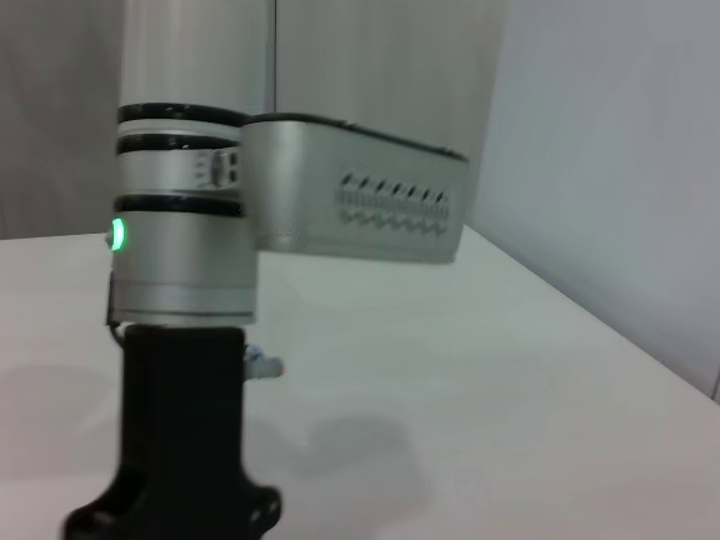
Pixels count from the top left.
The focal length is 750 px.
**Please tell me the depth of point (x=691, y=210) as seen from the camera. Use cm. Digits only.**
61.9

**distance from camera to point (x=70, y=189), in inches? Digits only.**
69.9

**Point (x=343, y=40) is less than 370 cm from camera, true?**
yes

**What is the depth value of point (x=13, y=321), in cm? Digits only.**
57.8

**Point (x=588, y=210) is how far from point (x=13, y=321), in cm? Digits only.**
51.2

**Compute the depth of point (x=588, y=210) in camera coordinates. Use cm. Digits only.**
72.7

